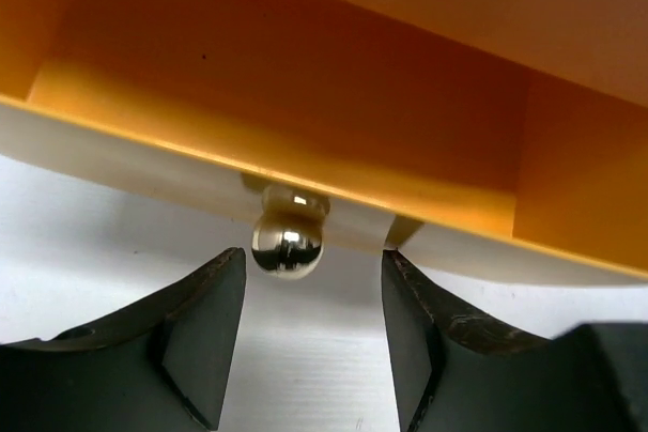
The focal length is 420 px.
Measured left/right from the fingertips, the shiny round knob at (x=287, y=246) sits 7 millimeters to the left.
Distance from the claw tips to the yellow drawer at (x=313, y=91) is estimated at 79 millimeters.
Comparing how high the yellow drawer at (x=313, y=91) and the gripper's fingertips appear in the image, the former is higher.
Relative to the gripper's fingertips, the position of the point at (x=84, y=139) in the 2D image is higher.
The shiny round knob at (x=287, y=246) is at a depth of 127 millimeters.
